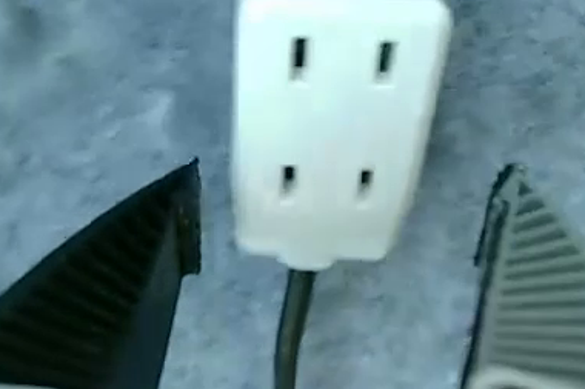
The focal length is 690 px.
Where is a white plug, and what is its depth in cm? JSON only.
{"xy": [342, 36], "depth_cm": 9.6}
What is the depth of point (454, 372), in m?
0.174
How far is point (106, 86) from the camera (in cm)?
11.7
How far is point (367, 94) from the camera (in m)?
0.101
